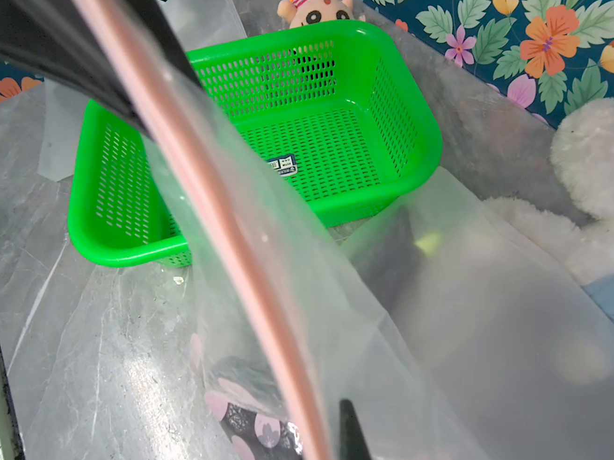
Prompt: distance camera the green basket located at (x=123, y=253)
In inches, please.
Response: 11.7 inches

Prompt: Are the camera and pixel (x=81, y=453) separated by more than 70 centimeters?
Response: no

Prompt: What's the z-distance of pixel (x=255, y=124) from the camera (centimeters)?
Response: 49.7 centimeters

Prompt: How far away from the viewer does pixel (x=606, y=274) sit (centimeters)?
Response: 26.7 centimeters

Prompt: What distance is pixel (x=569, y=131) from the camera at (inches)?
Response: 11.1 inches

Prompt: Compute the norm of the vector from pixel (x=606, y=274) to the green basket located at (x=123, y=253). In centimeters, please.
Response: 43.7 centimeters

